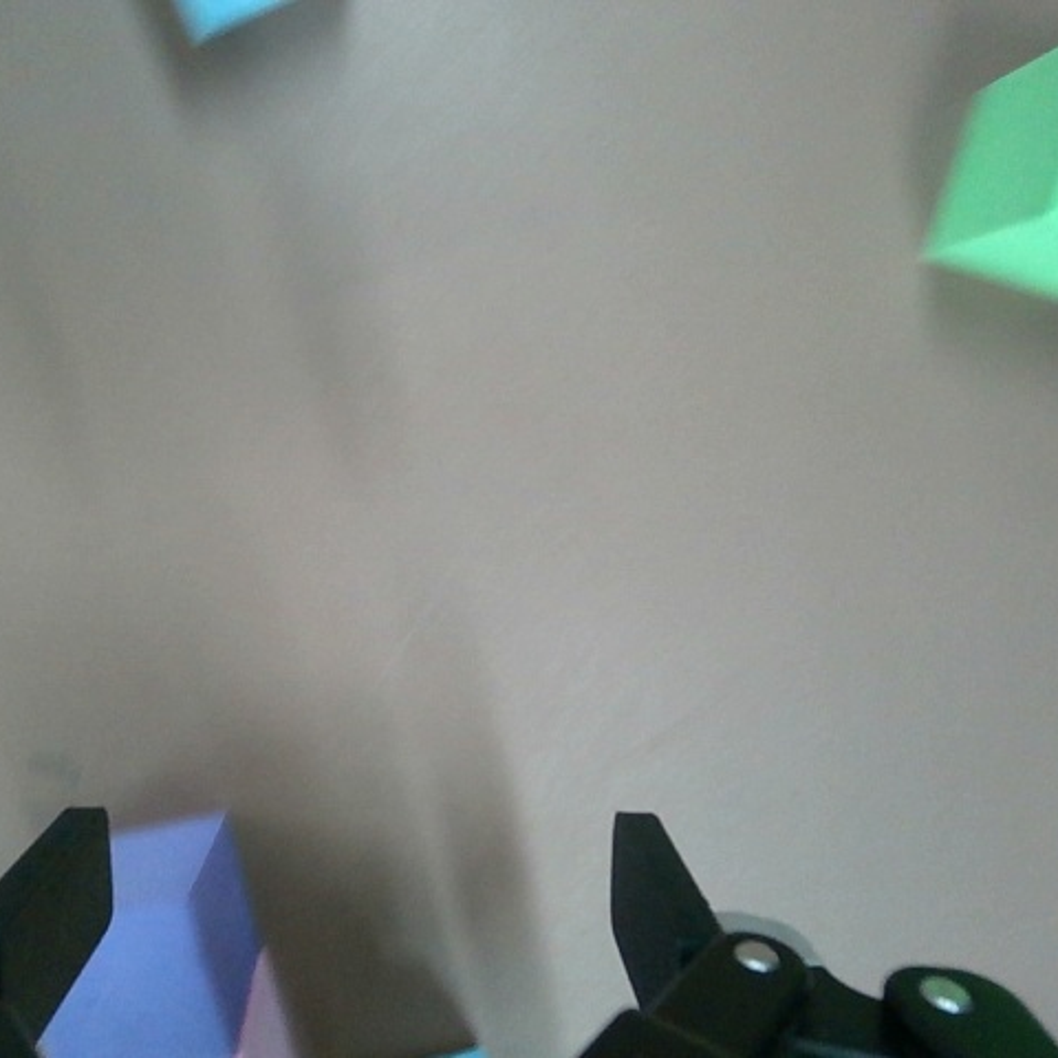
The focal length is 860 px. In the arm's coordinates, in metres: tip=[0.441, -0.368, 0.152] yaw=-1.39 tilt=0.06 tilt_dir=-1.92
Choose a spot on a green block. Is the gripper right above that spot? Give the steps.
Green block: at (1021, 221)
Spot straight below the gripper: (365, 653)
Offset right in the picture ≈ 0.208 m
Offset up in the picture ≈ 0.143 m
Picture right, in the arm's axes = (cos(yaw), sin(yaw)) = (cos(-1.39), sin(-1.39)) = (0.180, -0.984)
Picture up, in the arm's axes = (-sin(yaw), cos(yaw)) = (0.984, 0.180)
Move = offset right × picture right + offset up × picture up = 0.208 × (0.180, -0.984) + 0.143 × (0.984, 0.180) = (0.178, -0.179) m
Goal = tip + move = (0.441, -0.368) + (0.178, -0.179) = (0.619, -0.547) m
Length of the move = √(0.178² + (-0.179)²) = 0.252 m
Lined up (within 0.02 m)? 0.252 ≥ 0.02, so no
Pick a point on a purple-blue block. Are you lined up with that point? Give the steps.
Purple-blue block: at (159, 990)
Spot straight below the gripper: (365, 653)
Offset right in the picture ≈ -0.069 m
Offset up in the picture ≈ -0.094 m
Picture right, in the arm's axes = (cos(yaw), sin(yaw)) = (cos(-1.39), sin(-1.39)) = (0.180, -0.984)
Picture up, in the arm's axes = (-sin(yaw), cos(yaw)) = (0.984, 0.180)
Move = offset right × picture right + offset up × picture up = -0.069 × (0.180, -0.984) + (-0.094) × (0.984, 0.180) = (-0.105, 0.051) m
Goal = tip + move = (0.441, -0.368) + (-0.105, 0.051) = (0.336, -0.317) m
Length of the move = √((-0.105)² + 0.051²) = 0.117 m
Lined up (within 0.02 m)? 0.117 ≥ 0.02, so no
